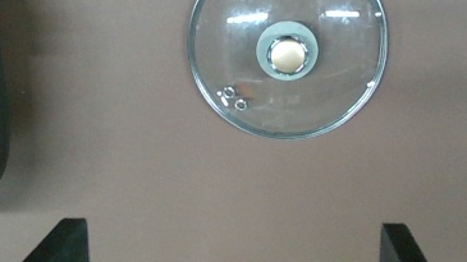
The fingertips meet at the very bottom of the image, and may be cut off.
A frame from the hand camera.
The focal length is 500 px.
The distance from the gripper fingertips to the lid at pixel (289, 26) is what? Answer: 422 mm
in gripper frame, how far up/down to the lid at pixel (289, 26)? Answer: up: 69 mm
